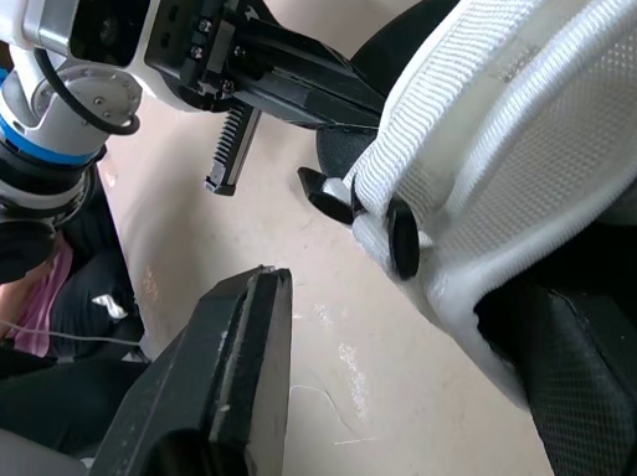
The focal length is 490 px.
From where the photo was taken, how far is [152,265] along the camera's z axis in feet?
1.137

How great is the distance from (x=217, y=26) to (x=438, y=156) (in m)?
0.132

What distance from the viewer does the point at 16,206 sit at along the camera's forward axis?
0.308m

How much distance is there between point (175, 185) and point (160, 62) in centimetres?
17.9

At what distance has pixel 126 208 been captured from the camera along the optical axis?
42.2cm

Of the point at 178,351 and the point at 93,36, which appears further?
the point at 93,36

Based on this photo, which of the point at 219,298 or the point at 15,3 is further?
the point at 15,3

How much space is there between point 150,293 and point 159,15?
0.204m

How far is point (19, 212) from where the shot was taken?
0.313 metres

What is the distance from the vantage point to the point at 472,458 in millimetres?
141

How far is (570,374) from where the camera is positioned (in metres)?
0.068

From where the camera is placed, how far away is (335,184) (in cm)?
9.1

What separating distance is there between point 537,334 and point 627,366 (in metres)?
0.018

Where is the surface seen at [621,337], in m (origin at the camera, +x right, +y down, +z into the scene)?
(0.041, 0.014, 0.063)

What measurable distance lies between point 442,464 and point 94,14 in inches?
6.96

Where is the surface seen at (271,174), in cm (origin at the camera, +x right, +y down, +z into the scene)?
(-2.5, -3.5, 26.5)

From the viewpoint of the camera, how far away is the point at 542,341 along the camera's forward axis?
0.076 metres

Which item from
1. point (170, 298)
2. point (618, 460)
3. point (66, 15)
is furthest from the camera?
point (170, 298)

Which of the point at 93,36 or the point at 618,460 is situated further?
the point at 93,36

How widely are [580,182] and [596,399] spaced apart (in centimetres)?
3.2

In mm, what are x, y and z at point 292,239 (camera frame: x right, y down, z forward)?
(-12, 1, 237)

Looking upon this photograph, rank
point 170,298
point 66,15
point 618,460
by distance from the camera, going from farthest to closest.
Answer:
1. point 170,298
2. point 66,15
3. point 618,460

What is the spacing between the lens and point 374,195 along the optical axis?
7.9cm
